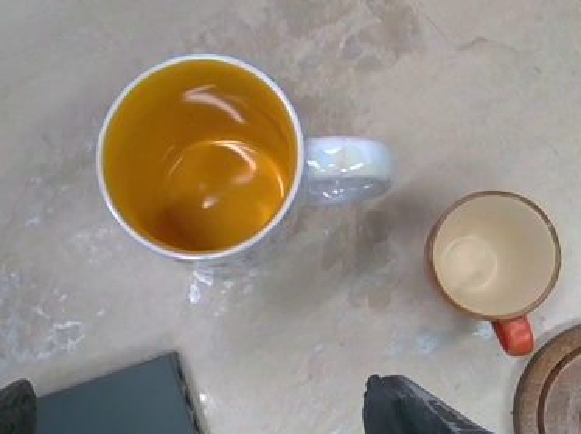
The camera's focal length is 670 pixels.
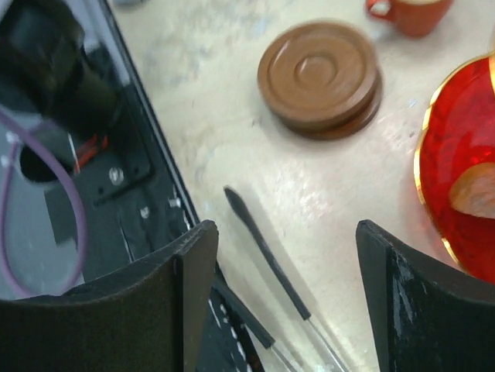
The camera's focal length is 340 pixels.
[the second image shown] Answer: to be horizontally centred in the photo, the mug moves left.
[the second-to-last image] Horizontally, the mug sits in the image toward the right.
